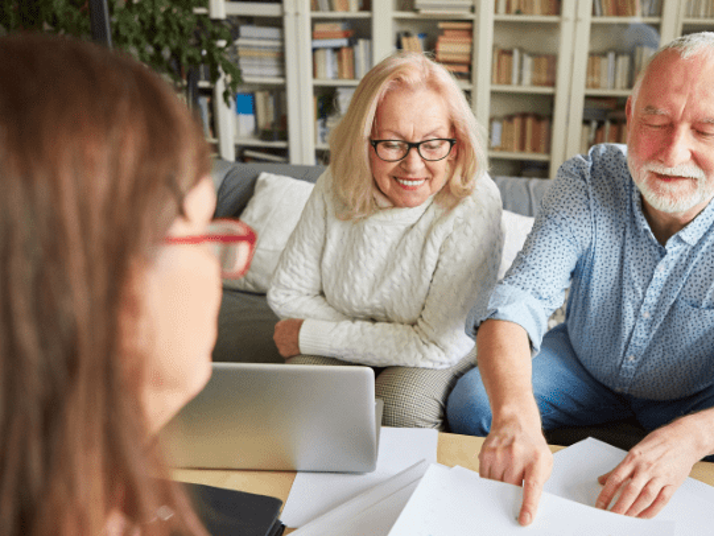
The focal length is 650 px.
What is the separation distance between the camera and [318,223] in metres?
1.53

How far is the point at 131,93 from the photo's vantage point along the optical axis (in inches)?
14.6

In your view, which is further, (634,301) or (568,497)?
(634,301)

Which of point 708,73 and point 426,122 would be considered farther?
point 426,122

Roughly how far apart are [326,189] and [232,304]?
73cm

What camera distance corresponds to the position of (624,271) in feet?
4.19

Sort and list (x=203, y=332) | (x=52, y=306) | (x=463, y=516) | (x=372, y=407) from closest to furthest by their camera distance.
1. (x=52, y=306)
2. (x=203, y=332)
3. (x=463, y=516)
4. (x=372, y=407)

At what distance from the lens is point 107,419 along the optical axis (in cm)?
37

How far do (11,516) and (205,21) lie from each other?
8.66 ft

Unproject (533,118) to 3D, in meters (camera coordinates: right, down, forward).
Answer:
(0.96, -0.81, 3.48)

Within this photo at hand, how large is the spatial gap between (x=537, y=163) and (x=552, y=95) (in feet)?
1.20

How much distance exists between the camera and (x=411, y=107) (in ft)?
4.41

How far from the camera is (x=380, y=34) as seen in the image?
3473mm

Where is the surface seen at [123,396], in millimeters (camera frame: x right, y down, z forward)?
(-132, 73, 375)

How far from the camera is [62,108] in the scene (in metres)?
0.34

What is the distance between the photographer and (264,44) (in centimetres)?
361

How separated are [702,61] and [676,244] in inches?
13.2

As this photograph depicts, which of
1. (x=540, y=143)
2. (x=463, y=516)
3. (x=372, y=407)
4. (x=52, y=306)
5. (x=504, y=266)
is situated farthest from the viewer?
(x=540, y=143)

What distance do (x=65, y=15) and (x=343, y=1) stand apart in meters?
1.66

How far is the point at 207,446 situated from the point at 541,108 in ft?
9.95

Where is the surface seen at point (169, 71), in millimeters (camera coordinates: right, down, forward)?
(-736, -773, 2599)

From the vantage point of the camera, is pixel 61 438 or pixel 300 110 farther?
pixel 300 110

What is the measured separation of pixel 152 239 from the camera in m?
0.37
